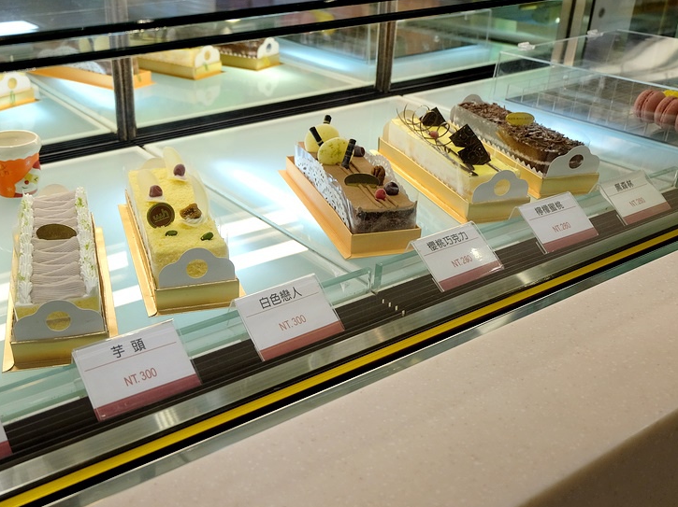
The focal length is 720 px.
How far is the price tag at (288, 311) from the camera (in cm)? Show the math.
Edges: (246, 331), (328, 300)
Actual size ≈ 8.0 cm
Apparent size = √((328 − 246)² + (331 − 300)²) = 88 px
Distance = focal length × actual size ÷ apparent size = 720 × 8.0 ÷ 88 = 65.5 cm
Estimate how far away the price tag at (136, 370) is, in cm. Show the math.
Edges: (83, 386), (186, 350)
Actual size ≈ 8.3 cm
Apparent size = √((186 − 83)² + (386 − 350)²) = 109 px
Distance = focal length × actual size ÷ apparent size = 720 × 8.3 ÷ 109 = 54.8 cm
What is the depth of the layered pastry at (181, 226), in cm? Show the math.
Edges: (166, 148), (211, 283)
Actual size ≈ 15.6 cm
Apparent size = √((211 − 166)² + (283 − 148)²) = 142 px
Distance = focal length × actual size ÷ apparent size = 720 × 15.6 ÷ 142 = 79.1 cm
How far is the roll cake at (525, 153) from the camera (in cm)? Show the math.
Edges: (450, 111), (593, 188)
Actual size ≈ 22.4 cm
Apparent size = √((593 − 450)² + (188 − 111)²) = 162 px
Distance = focal length × actual size ÷ apparent size = 720 × 22.4 ÷ 162 = 99.6 cm
